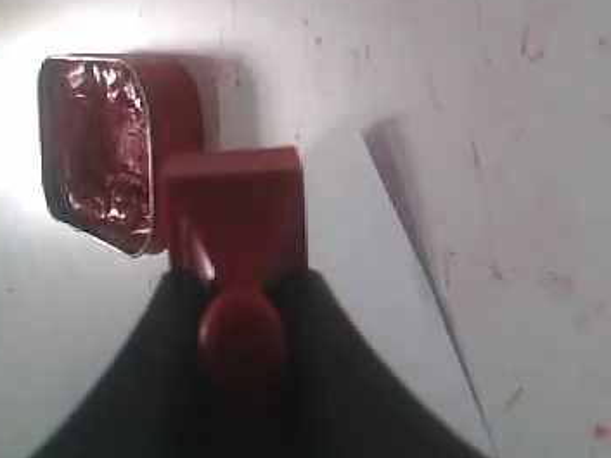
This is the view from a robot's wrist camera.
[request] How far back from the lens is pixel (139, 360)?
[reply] approx. 9.1 cm
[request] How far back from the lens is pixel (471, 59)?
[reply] approx. 21.2 cm
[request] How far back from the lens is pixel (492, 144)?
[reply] approx. 21.0 cm
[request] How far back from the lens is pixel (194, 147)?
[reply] approx. 31.8 cm
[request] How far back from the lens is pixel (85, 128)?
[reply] approx. 39.5 cm
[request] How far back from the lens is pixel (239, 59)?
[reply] approx. 29.4 cm
